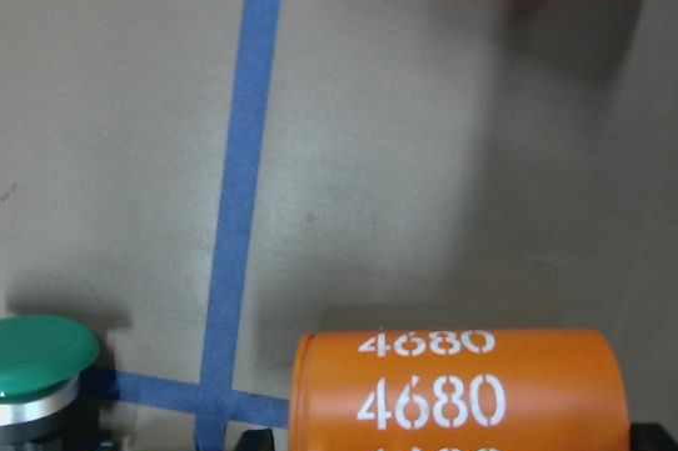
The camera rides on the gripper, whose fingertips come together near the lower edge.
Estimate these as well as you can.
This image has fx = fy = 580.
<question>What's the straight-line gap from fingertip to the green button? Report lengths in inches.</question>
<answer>4.4</answer>
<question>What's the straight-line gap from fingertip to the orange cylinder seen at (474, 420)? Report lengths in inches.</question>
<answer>1.4</answer>
